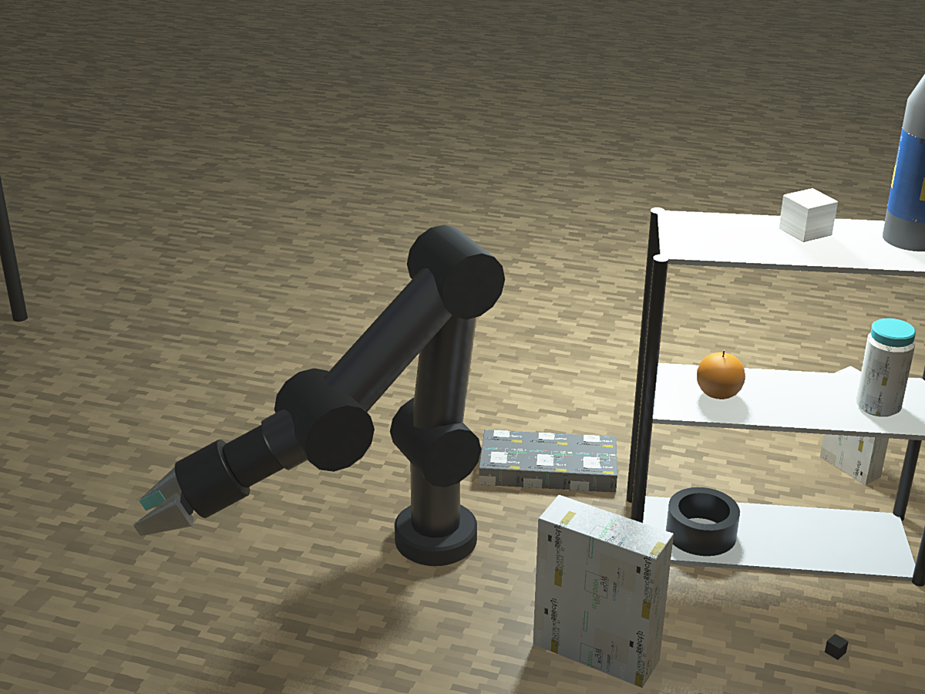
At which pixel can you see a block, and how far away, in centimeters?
(836, 646), 164.6 centimeters

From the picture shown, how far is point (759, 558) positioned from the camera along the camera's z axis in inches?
71.73

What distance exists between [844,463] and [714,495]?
0.281m

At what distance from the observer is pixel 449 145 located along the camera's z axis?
331.1 centimetres

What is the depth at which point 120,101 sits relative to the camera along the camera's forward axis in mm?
3611

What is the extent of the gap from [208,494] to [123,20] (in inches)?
127.42

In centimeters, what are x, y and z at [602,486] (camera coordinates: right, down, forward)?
(22.2, 22.0, 197.0)

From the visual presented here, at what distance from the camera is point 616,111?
139.85 inches

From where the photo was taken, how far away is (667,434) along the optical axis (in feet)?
6.949

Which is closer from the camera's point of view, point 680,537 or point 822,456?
point 680,537

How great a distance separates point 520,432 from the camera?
2.062m

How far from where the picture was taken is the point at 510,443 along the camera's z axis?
6.668 ft

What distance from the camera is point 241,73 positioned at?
384.3 cm

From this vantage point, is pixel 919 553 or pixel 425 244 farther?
pixel 919 553

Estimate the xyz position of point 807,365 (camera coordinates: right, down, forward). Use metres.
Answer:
(0.644, 0.034, 2.321)

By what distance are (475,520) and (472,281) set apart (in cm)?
42.0

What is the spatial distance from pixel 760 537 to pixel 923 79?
0.711m

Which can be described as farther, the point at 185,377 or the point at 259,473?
the point at 185,377
